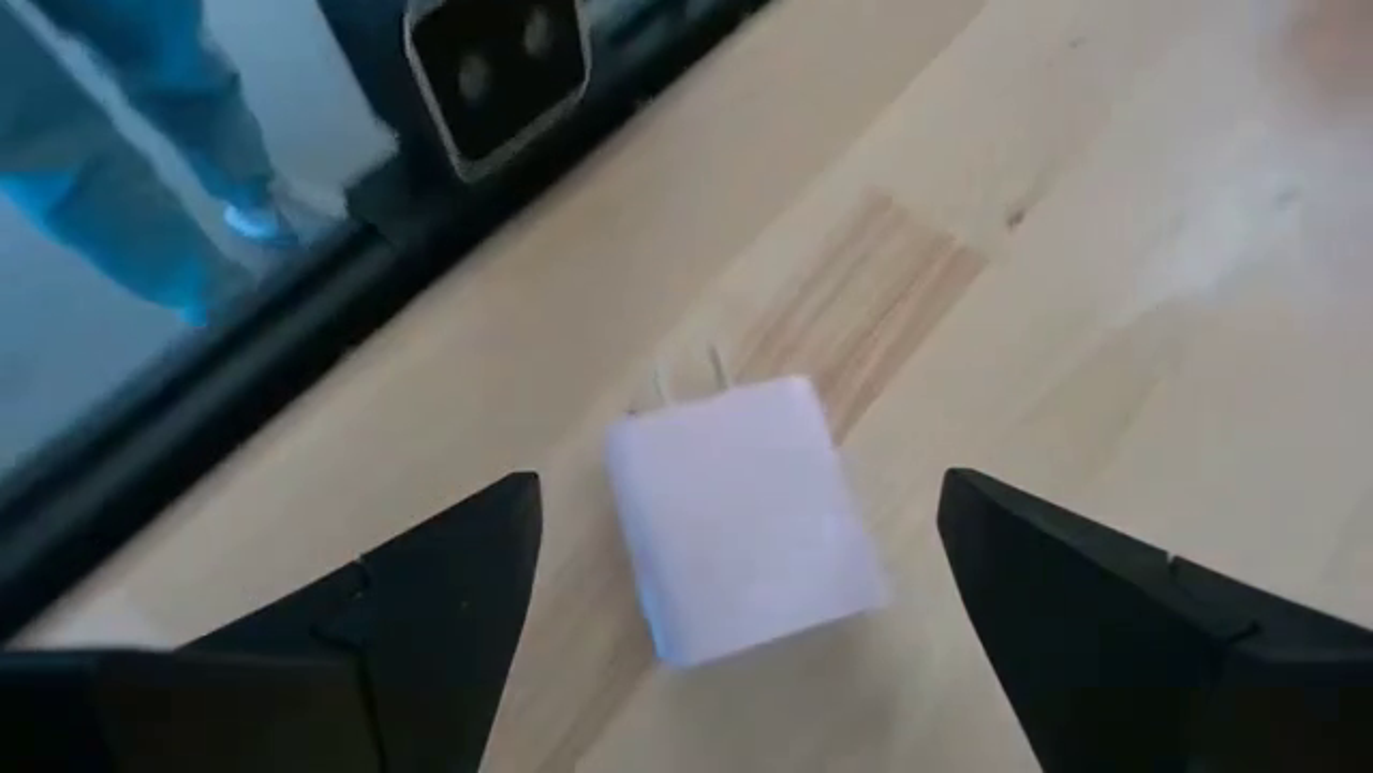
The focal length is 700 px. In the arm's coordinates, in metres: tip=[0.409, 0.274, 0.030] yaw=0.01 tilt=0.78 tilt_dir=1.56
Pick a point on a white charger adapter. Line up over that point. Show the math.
White charger adapter: pixel (739, 516)
Spot straight below the gripper: (744, 520)
Gap right in the picture ≈ -0.001 m
Gap up in the picture ≈ 0.001 m
Picture right, in the arm's axes = (cos(yaw), sin(yaw)) = (cos(0.01), sin(0.01)) = (1.000, 0.010)
Picture up, in the arm's axes = (-sin(yaw), cos(yaw)) = (-0.010, 1.000)
Move = gap right · picture right + gap up · picture up = -0.001 · (1.000, 0.010) + 0.001 · (-0.010, 1.000) = (-0.001, 0.001) m
New position = tip + move = (0.409, 0.274) + (-0.001, 0.001) = (0.408, 0.275) m
Distance to move = √((-0.001)² + 0.001²) = 0.001 m
Lined up to begin with (within 0.02 m)? 0.001 < 0.02, so yes
